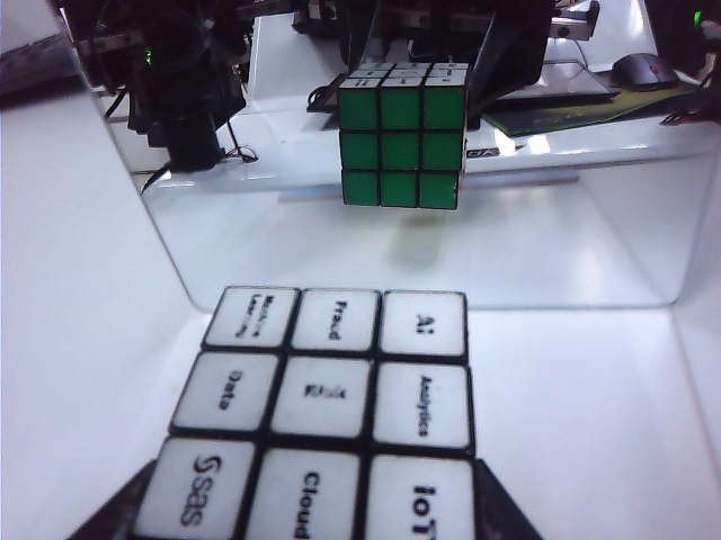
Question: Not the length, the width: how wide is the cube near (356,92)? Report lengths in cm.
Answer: 1.7 centimetres

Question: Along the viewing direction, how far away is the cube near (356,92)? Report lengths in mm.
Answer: 216 millimetres

